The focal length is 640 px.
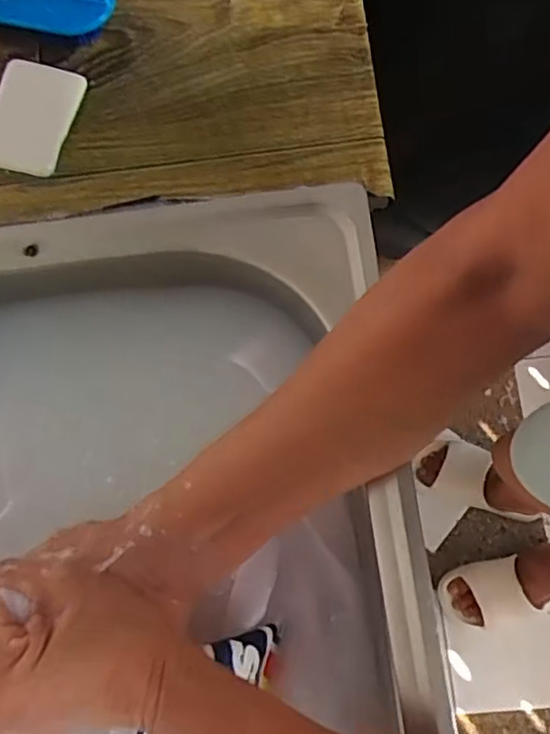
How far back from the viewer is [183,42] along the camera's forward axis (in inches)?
17.27

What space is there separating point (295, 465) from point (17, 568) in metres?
0.138

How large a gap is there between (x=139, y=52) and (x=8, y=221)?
0.145 meters

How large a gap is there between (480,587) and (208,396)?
2.661 ft

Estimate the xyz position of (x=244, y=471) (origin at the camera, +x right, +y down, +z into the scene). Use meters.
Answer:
(-0.015, 0.050, 0.306)

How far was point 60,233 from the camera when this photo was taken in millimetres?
402

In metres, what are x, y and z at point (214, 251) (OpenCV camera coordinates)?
(-0.037, -0.071, 0.396)

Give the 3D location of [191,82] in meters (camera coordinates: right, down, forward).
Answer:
(-0.055, -0.186, 0.428)

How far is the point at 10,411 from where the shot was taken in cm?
42.5

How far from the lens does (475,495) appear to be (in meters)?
1.128

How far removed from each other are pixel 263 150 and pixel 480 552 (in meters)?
0.899

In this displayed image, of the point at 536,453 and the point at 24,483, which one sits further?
the point at 536,453

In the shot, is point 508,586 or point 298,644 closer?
point 298,644

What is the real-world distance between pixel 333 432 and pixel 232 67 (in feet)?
0.872

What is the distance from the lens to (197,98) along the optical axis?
1.392 ft

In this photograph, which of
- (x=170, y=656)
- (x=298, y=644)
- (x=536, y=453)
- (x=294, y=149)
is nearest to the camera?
(x=170, y=656)

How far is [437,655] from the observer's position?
31.9cm

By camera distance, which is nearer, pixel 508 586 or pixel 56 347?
pixel 56 347

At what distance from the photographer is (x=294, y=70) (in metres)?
0.427

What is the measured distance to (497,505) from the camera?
3.581 feet

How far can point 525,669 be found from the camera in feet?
3.388

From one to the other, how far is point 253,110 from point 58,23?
0.142 m

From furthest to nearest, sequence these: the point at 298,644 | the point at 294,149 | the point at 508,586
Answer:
the point at 508,586, the point at 294,149, the point at 298,644
